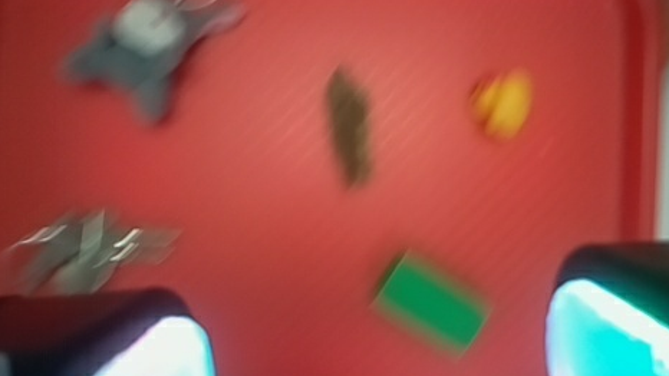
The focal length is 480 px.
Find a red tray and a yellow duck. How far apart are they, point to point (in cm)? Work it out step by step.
Red tray: pixel (422, 0), depth ≈ 27.9 cm
Yellow duck: pixel (501, 99), depth ≈ 26.0 cm
Difference across the image ≈ 7.4 cm
Depth difference = 27.9 - 26.0 = 1.9 cm
Distance = sqrt(difference across the image^2 + depth difference^2) = sqrt(7.4^2 + 1.9^2) = 7.6 cm
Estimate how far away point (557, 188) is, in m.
0.284
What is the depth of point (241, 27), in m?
0.269
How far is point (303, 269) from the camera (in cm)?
26.9
